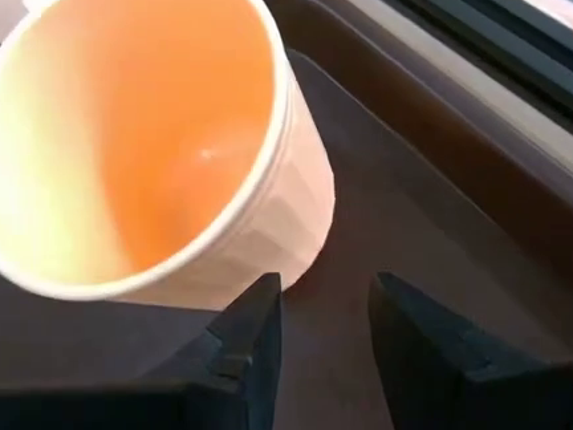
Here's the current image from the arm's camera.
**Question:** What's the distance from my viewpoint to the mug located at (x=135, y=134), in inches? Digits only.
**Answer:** 6.0

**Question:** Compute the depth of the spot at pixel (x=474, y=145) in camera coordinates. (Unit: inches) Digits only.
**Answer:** 6.2

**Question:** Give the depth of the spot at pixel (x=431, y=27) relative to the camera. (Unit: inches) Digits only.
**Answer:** 7.3

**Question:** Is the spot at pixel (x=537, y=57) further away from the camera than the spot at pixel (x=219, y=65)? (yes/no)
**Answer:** Yes

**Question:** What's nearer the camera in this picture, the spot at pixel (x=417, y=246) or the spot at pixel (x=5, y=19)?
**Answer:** spot at pixel (x=417, y=246)

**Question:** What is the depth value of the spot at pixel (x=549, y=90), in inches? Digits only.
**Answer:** 6.3

